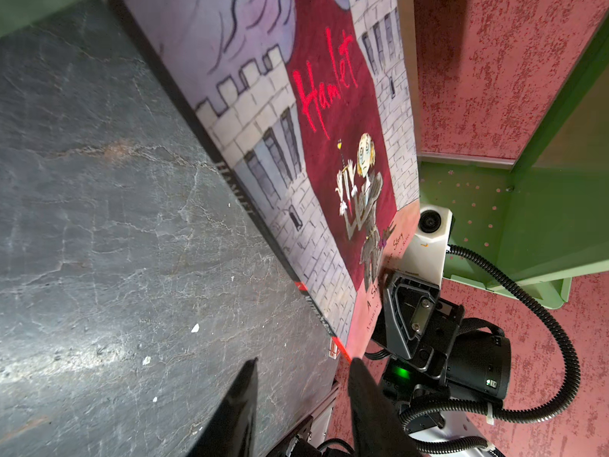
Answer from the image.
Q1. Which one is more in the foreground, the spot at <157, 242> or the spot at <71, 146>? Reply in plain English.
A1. Looks like the spot at <71, 146>.

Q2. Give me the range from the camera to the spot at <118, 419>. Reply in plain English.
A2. Close to 21.0 centimetres.

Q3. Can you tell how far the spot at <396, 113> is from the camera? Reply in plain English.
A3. 16.1 centimetres, roughly.

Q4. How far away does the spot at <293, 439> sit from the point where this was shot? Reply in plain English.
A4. Roughly 53.5 centimetres.

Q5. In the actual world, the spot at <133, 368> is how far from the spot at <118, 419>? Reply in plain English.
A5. Around 3.9 centimetres.

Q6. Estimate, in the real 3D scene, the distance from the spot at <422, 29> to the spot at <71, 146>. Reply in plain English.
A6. About 52.5 centimetres.

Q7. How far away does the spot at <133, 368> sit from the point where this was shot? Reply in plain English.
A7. The spot at <133, 368> sits about 21.1 centimetres away.

